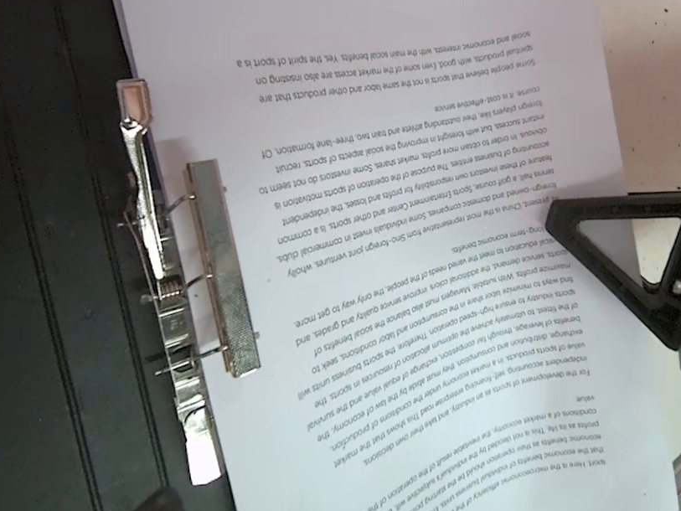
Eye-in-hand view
Q1. How distant is the surface at (379, 487) from the surface at (658, 28), in cm?
A1. 32.1cm

Q2. How far does the surface at (520, 357) lie from the point of view of this shot, in cm?
A2. 29.2cm

Q3. Which has the larger depth value, the surface at (658, 28) or the surface at (87, 285)?
A3. the surface at (658, 28)

Q4. What depth does the camera see the surface at (121, 86) at, in cm?
A4. 19.4cm

Q5. Need depth of the surface at (379, 487) from the camera. Give it in cm.
A5. 25.9cm

